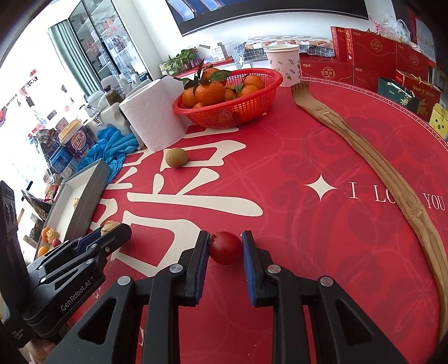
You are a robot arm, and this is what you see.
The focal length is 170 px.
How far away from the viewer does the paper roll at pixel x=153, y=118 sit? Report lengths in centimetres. 21.6 centimetres
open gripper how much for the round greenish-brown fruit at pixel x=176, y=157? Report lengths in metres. 0.028 metres
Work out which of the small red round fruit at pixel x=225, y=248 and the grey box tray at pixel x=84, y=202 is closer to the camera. the small red round fruit
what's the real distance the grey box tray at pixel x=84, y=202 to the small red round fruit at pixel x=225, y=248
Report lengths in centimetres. 24.0 centimetres
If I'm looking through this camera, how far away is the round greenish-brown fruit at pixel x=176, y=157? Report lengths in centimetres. 19.7 centimetres
